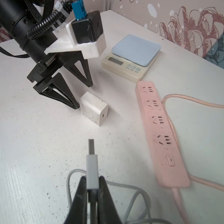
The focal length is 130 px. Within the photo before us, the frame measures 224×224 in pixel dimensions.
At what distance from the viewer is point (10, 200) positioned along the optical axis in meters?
0.190

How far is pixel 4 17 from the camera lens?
16.3 cm

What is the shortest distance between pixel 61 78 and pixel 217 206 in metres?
0.328

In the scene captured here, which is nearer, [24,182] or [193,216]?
[24,182]

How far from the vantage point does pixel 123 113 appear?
320 millimetres

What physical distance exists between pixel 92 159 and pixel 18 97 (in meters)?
0.327

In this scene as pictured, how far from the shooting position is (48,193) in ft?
0.673

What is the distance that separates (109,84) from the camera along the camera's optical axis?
1.212ft

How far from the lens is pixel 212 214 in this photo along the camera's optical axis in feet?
0.767

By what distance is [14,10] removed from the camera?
16.4cm

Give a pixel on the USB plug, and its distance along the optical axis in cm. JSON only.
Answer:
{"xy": [91, 155], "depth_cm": 8.9}

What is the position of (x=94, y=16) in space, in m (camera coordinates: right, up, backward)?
(-0.021, 0.105, -0.145)

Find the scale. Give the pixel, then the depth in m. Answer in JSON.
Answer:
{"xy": [132, 56], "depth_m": 0.400}

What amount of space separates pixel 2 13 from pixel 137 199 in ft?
1.149

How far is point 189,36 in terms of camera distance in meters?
0.537

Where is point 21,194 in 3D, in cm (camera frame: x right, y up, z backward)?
(-15.8, -13.4, -19.7)

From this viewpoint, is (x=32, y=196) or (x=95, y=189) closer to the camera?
(x=95, y=189)

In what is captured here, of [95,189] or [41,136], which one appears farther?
[41,136]

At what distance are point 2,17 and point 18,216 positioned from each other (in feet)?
0.960
